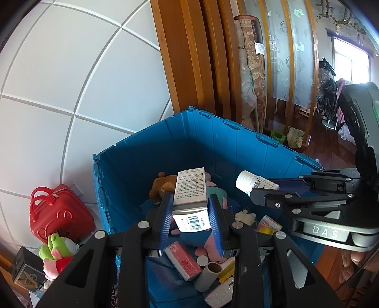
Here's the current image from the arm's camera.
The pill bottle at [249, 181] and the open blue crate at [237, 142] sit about 27.2 cm from each other.
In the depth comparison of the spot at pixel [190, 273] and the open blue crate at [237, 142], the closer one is the spot at pixel [190, 273].
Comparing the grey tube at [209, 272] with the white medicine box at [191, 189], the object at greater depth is the grey tube.
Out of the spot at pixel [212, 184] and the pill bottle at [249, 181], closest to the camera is the pill bottle at [249, 181].
